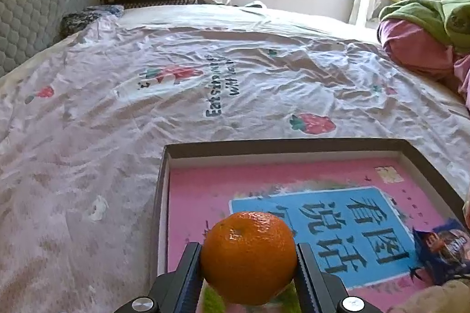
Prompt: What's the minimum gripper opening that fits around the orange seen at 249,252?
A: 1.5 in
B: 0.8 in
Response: A

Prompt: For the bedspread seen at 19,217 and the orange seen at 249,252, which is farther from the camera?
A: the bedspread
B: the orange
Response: A

